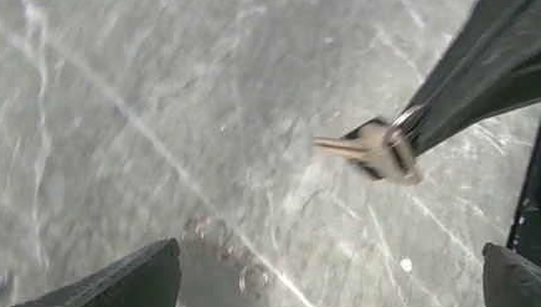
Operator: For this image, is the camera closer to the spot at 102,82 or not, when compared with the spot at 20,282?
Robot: No.
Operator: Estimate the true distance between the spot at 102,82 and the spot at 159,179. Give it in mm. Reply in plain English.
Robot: The spot at 102,82 and the spot at 159,179 sit about 96 millimeters from each other.
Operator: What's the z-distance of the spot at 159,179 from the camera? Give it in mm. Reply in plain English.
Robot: The distance from the camera to the spot at 159,179 comes out to 417 millimeters.
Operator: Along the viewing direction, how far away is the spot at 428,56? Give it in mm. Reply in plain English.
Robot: From the lens, the spot at 428,56 is about 500 millimeters away.
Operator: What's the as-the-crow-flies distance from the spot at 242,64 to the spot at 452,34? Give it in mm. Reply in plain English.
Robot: The segment joining the spot at 242,64 and the spot at 452,34 has a length of 211 millimeters.
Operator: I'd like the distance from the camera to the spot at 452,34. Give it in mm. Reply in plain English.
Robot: The distance from the camera to the spot at 452,34 comes out to 517 millimeters.
